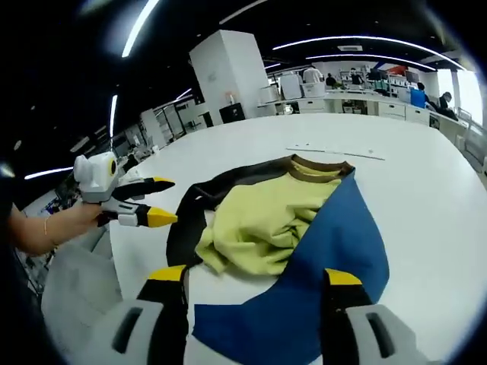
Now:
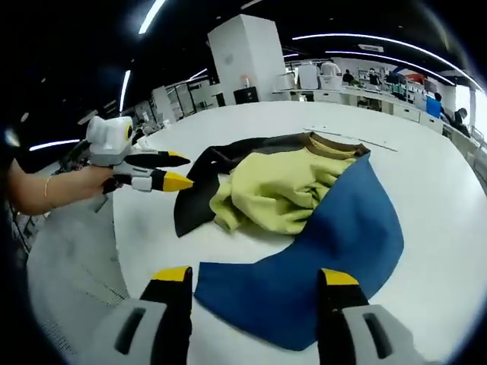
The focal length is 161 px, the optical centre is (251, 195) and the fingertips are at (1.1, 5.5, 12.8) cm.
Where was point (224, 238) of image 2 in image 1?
[214, 280]
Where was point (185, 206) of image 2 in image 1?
[175, 247]
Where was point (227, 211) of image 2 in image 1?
[212, 256]
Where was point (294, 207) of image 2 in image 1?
[274, 248]
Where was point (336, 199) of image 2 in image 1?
[318, 232]
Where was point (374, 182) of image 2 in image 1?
[360, 204]
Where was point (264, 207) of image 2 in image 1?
[245, 251]
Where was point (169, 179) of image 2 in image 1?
[152, 216]
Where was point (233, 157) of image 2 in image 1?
[217, 192]
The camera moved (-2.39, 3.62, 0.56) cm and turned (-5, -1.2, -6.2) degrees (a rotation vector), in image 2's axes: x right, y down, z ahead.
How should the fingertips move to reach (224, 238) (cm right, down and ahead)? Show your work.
Same point in image 1: (214, 280)
Lens distortion: too large to triangulate
Depth by eye ≈ 19.4 cm
Right of the camera = (x - centre x) * depth / focal length = (224 - 251) * 19.4 / 161 = -3.3 cm
Down from the camera = (y - centre y) * depth / focal length = (238 - 195) * 19.4 / 161 = 5.2 cm
From the fingertips = (right, down, depth) - fingertips = (-3.3, 5.2, 19.4) - (1.1, 5.5, 12.8) = (-4.4, -0.3, 6.6) cm
Would closing now pinch that exact spot? no
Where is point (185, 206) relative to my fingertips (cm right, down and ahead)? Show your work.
Same point in image 1: (175, 247)
Lens distortion: too large to triangulate
Depth by eye ≈ 24.1 cm
Right of the camera ≈ -10.5 cm
Down from the camera ≈ 1.7 cm
From the fingertips = (right, down, depth) - fingertips = (-10.5, 1.7, 24.1) - (1.1, 5.5, 12.8) = (-11.6, -3.8, 11.3) cm
Would closing now pinch that exact spot? no
